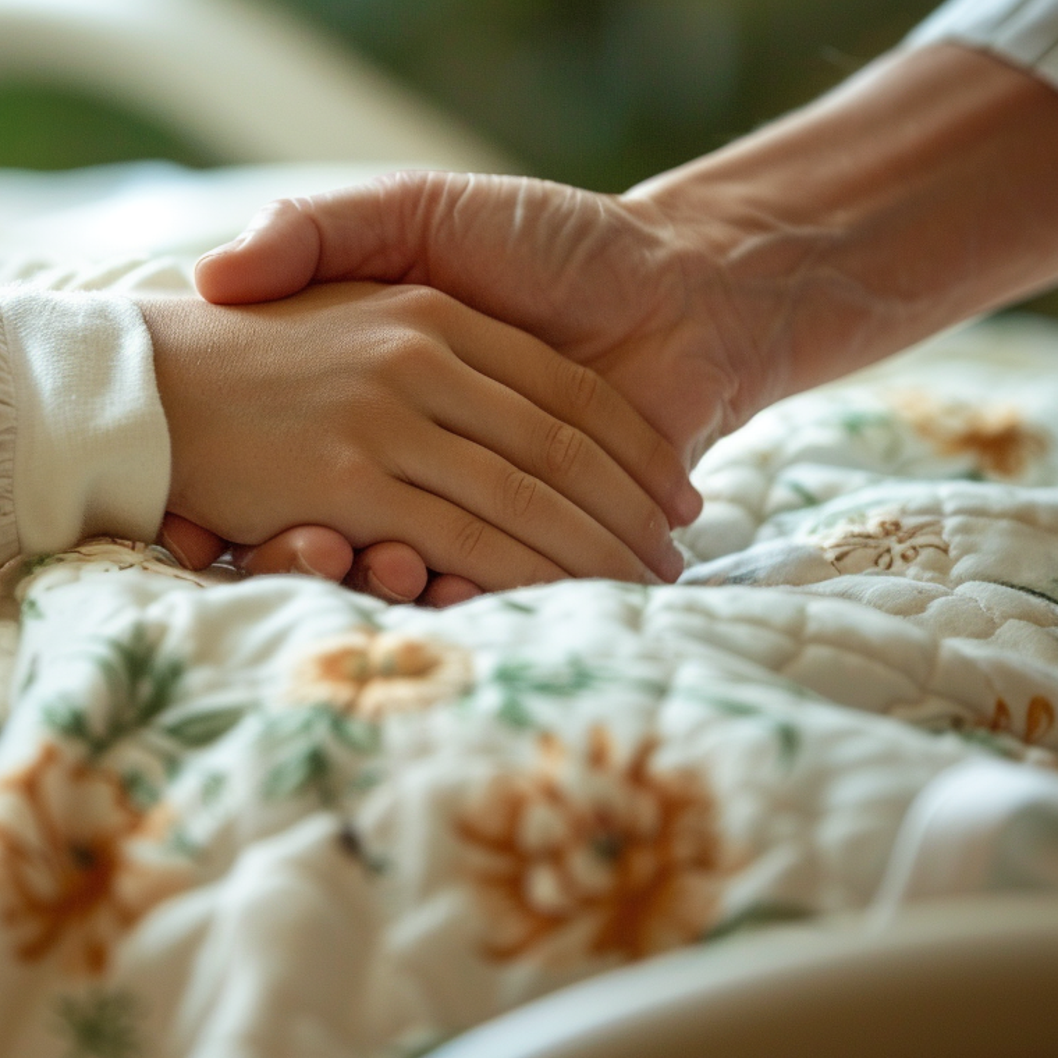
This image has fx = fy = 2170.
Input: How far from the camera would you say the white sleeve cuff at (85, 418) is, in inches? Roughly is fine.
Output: 26 inches
